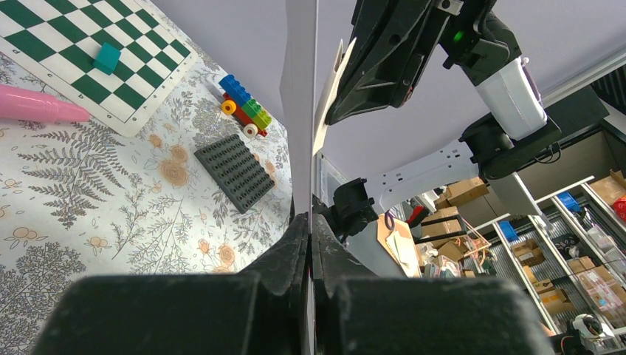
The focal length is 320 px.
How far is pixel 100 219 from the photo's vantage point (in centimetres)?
34.6

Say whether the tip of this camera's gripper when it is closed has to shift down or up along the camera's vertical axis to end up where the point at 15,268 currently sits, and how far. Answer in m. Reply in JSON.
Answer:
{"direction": "down", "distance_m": 0.056}

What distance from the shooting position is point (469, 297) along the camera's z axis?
0.03m

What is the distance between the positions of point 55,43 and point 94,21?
0.10 metres

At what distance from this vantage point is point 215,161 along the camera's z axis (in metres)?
0.54

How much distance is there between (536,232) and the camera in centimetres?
383.1

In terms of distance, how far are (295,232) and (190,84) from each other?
58.0 centimetres

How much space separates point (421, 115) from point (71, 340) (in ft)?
2.97

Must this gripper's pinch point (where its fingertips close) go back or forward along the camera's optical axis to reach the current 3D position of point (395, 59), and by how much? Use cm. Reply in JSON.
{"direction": "forward", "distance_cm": 11.6}

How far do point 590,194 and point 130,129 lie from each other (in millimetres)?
4663

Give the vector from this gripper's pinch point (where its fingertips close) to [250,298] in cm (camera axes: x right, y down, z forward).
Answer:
(-0.5, -0.6, -11.5)

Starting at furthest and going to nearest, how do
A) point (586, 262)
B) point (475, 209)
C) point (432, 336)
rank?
point (475, 209)
point (586, 262)
point (432, 336)

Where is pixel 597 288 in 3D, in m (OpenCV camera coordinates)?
(2.749, 1.039, 3.053)

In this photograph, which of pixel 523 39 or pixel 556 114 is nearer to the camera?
pixel 523 39

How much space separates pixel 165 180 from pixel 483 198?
443.5cm

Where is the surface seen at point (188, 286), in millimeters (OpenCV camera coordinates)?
(-13, 11, 33)

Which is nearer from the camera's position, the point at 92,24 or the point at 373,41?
the point at 373,41

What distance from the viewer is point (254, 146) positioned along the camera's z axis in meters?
0.67

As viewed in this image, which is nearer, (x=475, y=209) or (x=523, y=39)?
(x=523, y=39)

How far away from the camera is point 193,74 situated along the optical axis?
2.074 ft

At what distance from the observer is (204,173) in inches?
20.13

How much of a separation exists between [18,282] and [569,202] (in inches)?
185.16

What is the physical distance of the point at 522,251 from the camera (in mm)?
3819

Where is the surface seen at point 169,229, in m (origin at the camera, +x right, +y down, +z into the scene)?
(-0.187, 0.063, 0.407)

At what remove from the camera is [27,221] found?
29.4cm

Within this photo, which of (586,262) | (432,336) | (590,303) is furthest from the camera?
(586,262)

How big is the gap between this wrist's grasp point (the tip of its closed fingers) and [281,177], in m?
0.55
